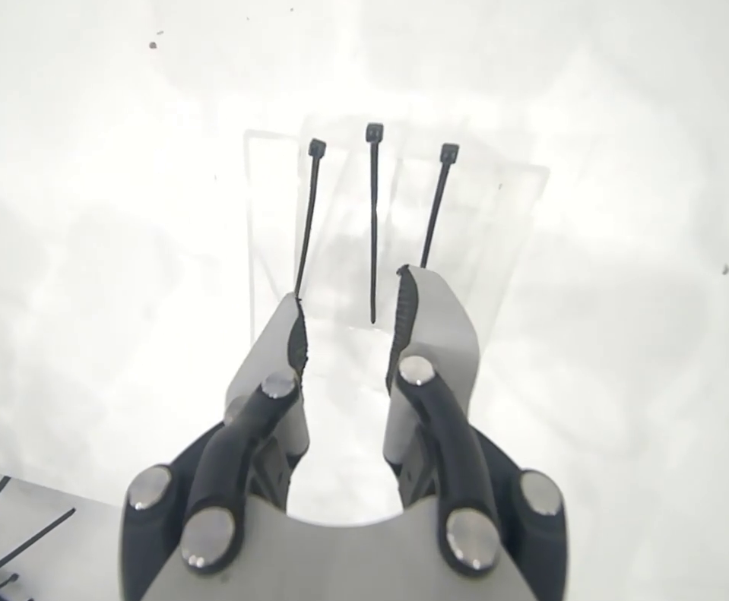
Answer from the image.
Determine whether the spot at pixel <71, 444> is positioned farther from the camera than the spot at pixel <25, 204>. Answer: yes
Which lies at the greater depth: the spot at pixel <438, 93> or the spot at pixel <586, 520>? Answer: spot at pixel <586, 520>
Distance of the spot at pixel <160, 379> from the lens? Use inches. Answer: 9.0
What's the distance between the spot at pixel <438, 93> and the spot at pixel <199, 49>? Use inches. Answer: 3.8
